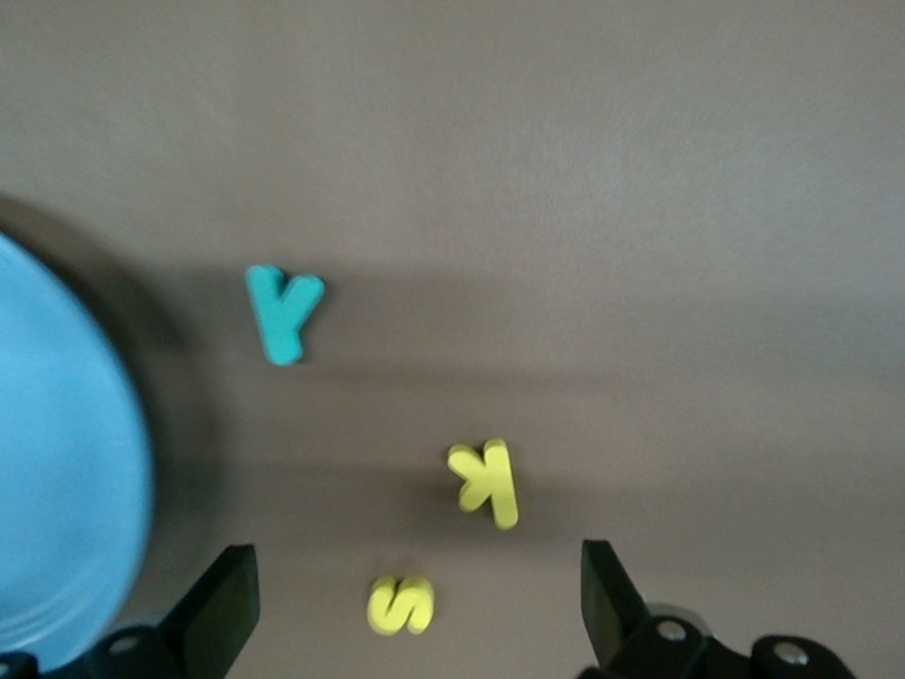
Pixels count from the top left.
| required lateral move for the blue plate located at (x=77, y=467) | Left. |
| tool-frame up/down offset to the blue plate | Up by 14 mm. |
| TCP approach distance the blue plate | 37 mm. |
